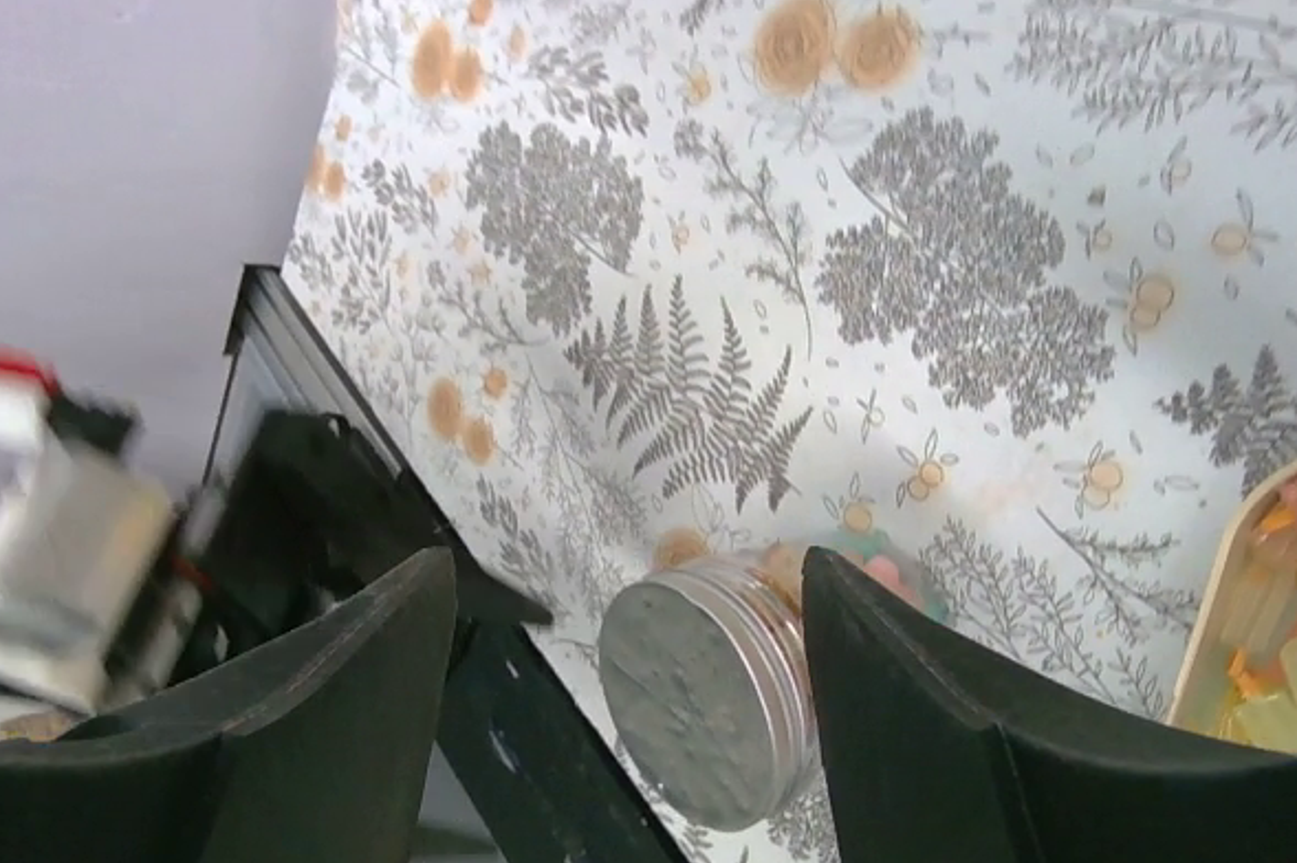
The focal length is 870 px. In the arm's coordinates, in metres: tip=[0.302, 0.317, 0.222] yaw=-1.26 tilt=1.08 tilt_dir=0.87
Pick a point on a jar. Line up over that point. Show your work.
Jar: pixel (712, 692)
Spot straight below the gripper: (1054, 503)
Gap right in the picture ≈ -0.071 m
Gap up in the picture ≈ -0.060 m
Picture right, in the arm's axes = (cos(yaw), sin(yaw)) = (cos(-1.26), sin(-1.26)) = (0.306, -0.952)
Picture up, in the arm's axes = (-sin(yaw), cos(yaw)) = (0.952, 0.306)
Move = gap right * picture right + gap up * picture up = -0.071 * (0.306, -0.952) + (-0.060) * (0.952, 0.306) = (-0.079, 0.049) m
New position = tip + move = (0.302, 0.317) + (-0.079, 0.049) = (0.223, 0.366) m
Distance to move = sqrt((-0.079)^2 + 0.049^2) = 0.093 m
Already lined up (within 0.02 m)? 0.093 >= 0.02, so no
